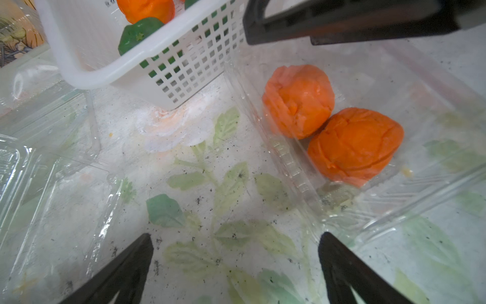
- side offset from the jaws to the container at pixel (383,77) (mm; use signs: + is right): +161
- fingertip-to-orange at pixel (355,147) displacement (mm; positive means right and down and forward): [+92, -28, +56]
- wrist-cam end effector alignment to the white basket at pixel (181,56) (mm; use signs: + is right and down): [-51, -87]
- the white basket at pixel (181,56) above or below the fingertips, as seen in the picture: above
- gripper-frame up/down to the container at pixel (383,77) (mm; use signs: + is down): -67
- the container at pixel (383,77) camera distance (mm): 187
